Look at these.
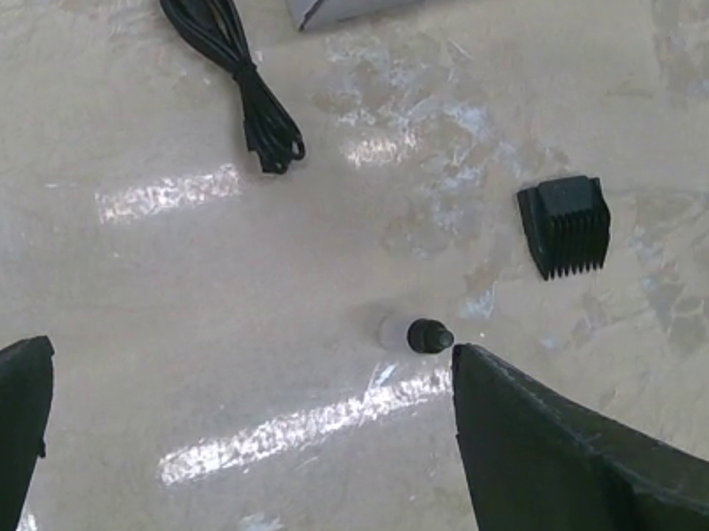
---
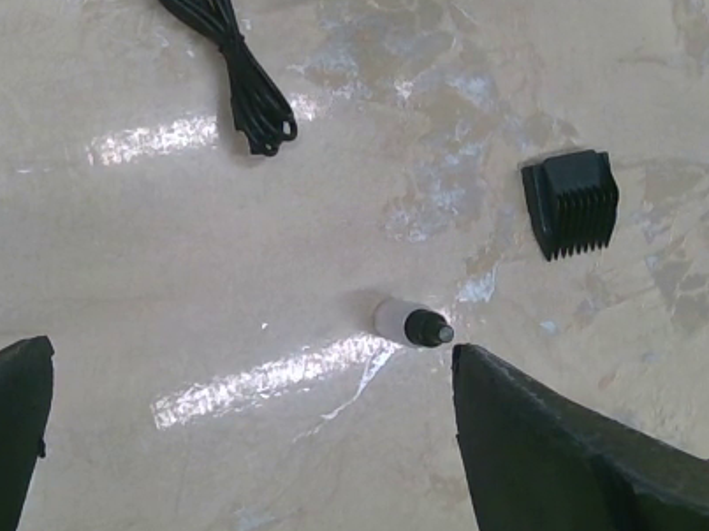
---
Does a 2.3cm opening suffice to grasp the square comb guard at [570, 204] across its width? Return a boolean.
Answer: False
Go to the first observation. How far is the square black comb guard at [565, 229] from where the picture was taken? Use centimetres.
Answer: 37.1cm
